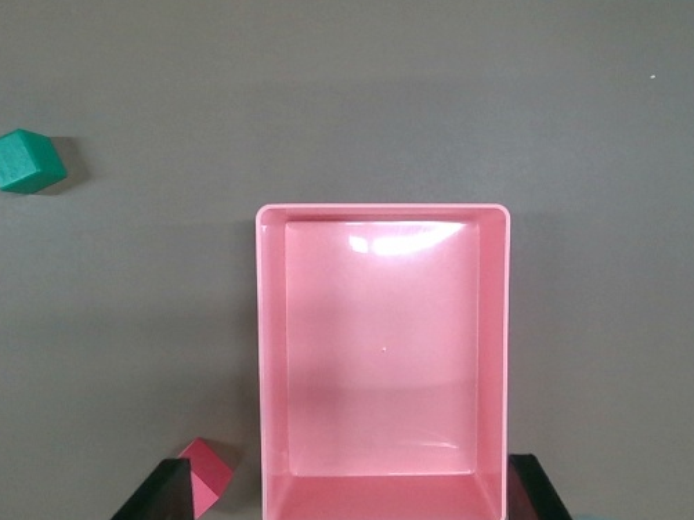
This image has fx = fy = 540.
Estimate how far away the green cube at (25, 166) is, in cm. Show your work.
Actual span ≈ 6.4 cm
Opposite edges: (10, 133), (37, 191)
Span in pixels = √((37 - 10)² + (191 - 133)²) = 64 px
Distance from the camera = focal length · actual span / span in pixels = 540 · 6.4 / 64 = 54.0 cm
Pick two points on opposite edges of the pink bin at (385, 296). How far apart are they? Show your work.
Actual span ≈ 24.0 cm
Opposite edges: (260, 368), (505, 368)
Span in pixels = 505 - 260 = 245 px
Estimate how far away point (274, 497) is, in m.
0.55
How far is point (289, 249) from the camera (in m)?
0.60
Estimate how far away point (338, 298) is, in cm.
60.4
